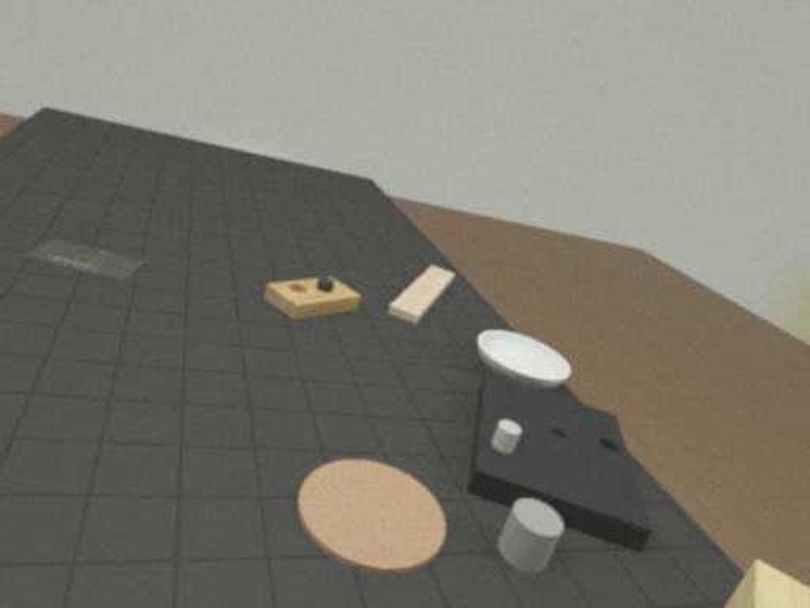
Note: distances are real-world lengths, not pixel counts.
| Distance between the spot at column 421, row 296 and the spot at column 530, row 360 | 146 mm |
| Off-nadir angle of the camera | 69° |
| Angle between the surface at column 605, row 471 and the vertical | 90° |
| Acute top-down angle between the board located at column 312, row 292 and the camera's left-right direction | 49° |
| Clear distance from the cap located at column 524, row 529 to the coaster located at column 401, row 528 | 34 mm |
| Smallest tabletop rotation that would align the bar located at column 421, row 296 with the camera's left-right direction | 73° |
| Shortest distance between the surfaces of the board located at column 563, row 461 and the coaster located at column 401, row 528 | 30 mm |
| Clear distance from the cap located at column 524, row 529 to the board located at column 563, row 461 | 23 mm |
